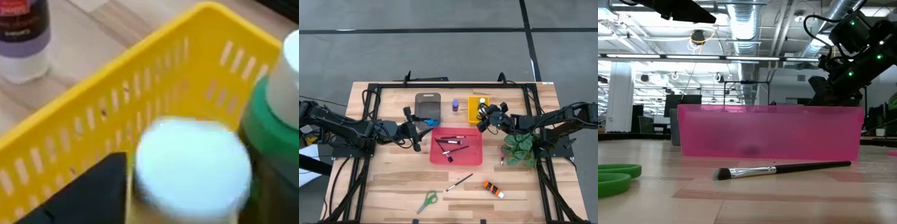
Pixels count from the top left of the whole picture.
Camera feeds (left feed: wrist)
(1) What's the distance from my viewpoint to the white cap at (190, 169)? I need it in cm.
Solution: approximately 10.4 cm
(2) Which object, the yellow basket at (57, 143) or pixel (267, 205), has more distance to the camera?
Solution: the yellow basket at (57, 143)
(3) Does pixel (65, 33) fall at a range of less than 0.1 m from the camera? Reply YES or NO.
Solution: NO
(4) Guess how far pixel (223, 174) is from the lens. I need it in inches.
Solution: approximately 4.1 in
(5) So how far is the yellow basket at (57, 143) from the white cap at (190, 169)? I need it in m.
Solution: approximately 0.084 m
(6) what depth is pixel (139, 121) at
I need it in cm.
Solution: approximately 21.5 cm
